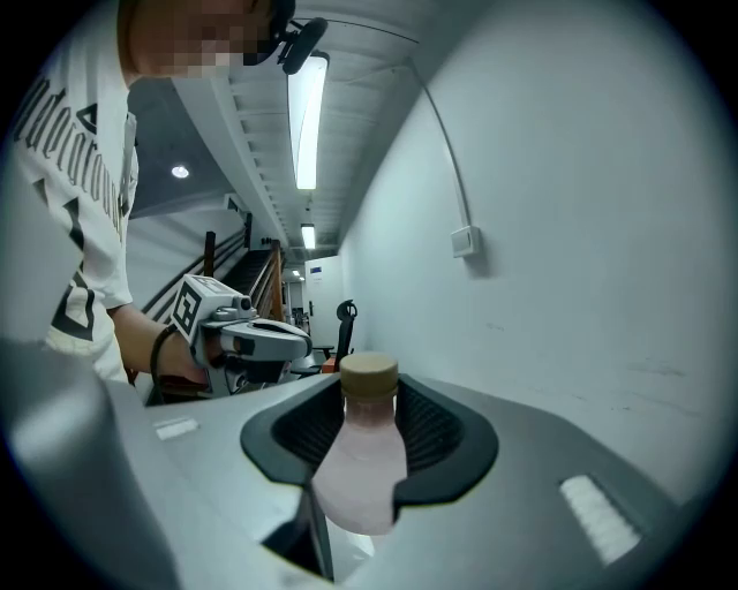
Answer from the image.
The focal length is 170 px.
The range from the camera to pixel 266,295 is 2.58 metres.
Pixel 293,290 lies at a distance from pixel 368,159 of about 4.13 metres.
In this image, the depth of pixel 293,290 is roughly 4.74 metres.
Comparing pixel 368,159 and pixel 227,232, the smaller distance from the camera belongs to pixel 368,159.
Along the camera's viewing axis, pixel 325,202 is 2.50 metres out.
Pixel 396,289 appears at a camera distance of 1.14 metres.
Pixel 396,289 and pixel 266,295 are 2.34 metres apart.
